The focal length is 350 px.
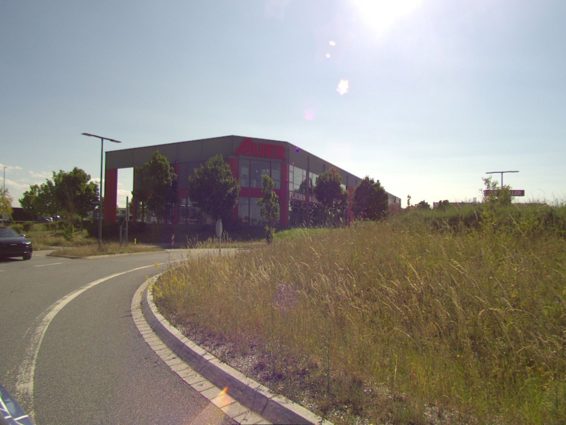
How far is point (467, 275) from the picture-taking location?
587 centimetres

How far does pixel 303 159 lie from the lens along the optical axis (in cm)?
5054

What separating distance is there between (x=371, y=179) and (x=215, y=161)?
32.7m

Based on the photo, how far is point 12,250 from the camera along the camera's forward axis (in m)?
17.1

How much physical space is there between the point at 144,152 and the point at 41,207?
48.5 ft

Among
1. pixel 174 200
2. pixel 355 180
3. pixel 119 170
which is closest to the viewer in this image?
pixel 174 200

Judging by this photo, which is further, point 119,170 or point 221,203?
point 119,170

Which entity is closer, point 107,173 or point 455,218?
point 455,218

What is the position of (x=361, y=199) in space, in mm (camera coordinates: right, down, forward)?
(13060, -2161, 59769)

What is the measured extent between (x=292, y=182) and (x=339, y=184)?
8172 millimetres

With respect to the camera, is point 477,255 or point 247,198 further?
point 247,198

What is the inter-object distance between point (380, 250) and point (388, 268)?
1103 millimetres

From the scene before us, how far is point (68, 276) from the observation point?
35.9 ft

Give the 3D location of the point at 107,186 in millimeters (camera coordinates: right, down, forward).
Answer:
(-26443, -3808, 52248)

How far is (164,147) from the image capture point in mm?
47171

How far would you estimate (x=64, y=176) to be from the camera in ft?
140

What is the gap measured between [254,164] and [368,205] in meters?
21.7

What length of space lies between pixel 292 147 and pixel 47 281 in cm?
3977

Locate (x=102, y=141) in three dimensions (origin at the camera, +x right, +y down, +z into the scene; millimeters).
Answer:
(-11310, -4302, 21736)

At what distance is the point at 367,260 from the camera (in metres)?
7.41

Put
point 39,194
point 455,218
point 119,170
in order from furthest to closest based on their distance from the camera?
point 119,170
point 39,194
point 455,218

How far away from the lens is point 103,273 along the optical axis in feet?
37.3

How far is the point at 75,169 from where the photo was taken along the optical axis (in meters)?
43.7
